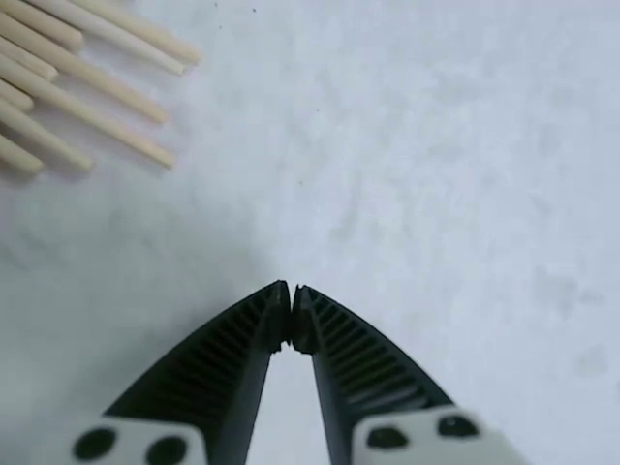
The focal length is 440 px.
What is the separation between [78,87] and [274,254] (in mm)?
78

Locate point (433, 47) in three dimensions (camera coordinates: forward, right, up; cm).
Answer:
(16.2, 4.2, 6.8)

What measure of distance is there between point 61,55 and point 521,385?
186mm

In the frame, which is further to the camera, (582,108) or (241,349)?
(582,108)

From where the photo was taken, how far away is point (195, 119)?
14.0 centimetres

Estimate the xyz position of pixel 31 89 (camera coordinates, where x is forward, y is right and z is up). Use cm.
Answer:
(12.7, -8.3, 4.2)

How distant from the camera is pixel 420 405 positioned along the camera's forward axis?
8.2cm

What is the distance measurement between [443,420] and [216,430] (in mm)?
40

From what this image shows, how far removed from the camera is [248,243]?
14.1cm

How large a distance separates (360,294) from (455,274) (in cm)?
3.6

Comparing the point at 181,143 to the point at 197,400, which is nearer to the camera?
the point at 197,400

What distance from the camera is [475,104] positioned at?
164mm

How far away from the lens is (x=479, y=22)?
0.167 metres

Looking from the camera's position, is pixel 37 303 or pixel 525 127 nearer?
pixel 37 303

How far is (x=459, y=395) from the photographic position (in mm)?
153

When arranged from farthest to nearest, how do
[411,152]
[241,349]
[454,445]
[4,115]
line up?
1. [411,152]
2. [4,115]
3. [241,349]
4. [454,445]

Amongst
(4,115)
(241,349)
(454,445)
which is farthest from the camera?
(4,115)

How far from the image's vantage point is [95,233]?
0.131 m

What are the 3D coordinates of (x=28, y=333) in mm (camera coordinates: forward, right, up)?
(125, -83, -29)

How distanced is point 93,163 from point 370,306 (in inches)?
3.88

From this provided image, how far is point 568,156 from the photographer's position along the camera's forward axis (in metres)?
0.172

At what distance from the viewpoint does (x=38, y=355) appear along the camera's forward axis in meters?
0.125
